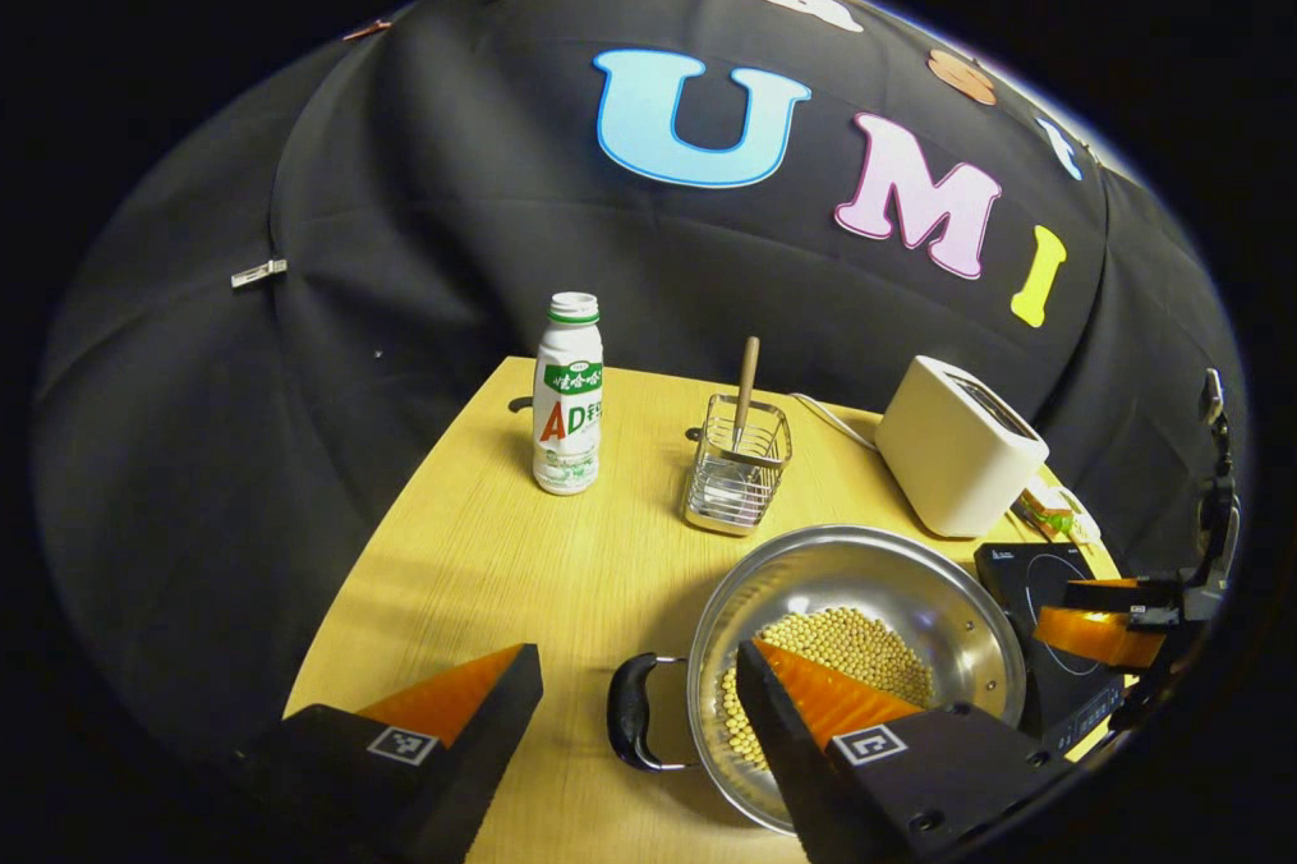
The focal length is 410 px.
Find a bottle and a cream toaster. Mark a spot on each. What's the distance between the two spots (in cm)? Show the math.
Bottle: pixel (567, 396), depth ~ 31.3 cm
Cream toaster: pixel (960, 445), depth ~ 35.6 cm
Gap in the image plane ~ 42.0 cm
Depth gap = 35.6 - 31.3 = 4.3 cm
Straight-line distance = sqrt(gap in the image plane**2 + depth gap**2) = sqrt(42.0**2 + 4.3**2) = 42.2 cm
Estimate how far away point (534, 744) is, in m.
0.189
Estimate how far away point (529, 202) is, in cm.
46.7
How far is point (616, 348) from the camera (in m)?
0.644
